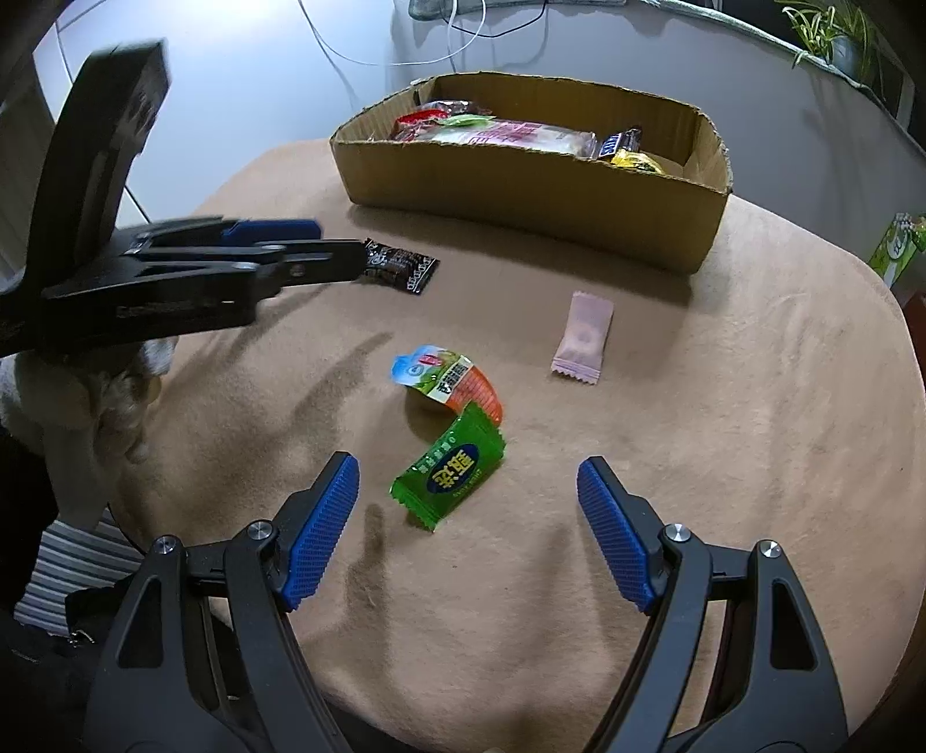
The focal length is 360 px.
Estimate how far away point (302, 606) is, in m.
0.112
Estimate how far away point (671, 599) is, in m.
0.050
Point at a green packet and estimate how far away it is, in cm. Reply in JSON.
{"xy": [452, 467], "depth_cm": 12.6}
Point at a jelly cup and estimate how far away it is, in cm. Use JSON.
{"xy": [449, 383], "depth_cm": 13.5}
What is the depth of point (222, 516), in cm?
13.5
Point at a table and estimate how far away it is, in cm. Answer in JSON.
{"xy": [724, 464], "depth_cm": 12.2}
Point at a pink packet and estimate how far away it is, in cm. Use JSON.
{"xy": [583, 339], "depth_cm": 16.1}
